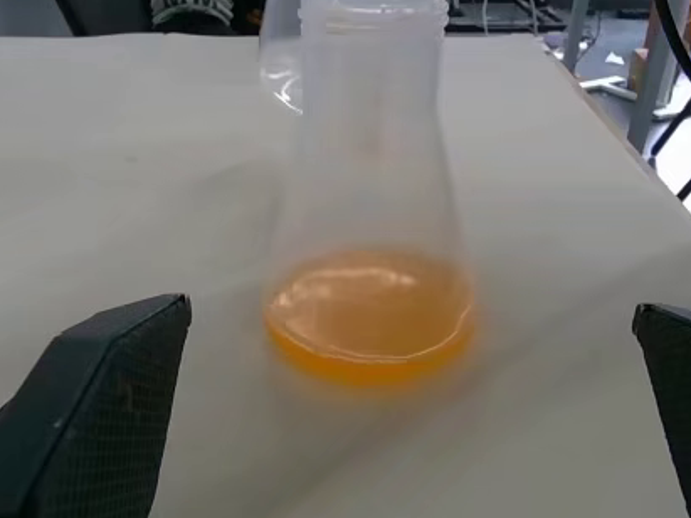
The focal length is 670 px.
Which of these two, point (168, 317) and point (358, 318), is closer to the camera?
point (168, 317)

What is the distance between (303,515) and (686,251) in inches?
9.47

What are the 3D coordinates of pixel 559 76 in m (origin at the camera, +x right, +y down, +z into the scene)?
(0.187, -0.160, 0.579)

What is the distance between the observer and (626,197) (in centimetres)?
37.9

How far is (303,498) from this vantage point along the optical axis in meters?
0.195

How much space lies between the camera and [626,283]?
299 millimetres

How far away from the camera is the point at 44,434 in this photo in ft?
0.202

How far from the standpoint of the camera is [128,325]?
8.1cm

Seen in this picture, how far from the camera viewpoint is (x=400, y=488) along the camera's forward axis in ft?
0.650

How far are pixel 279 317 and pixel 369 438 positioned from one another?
0.069m

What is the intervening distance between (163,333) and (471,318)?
198 mm

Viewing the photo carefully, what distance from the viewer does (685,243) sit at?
0.332 metres

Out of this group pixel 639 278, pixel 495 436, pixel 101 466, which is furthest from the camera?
pixel 639 278

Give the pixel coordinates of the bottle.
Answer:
(367, 177)

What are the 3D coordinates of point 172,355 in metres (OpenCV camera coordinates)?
(-0.024, 0.013, 0.092)

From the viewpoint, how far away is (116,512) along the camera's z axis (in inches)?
2.82

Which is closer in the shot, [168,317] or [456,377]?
[168,317]
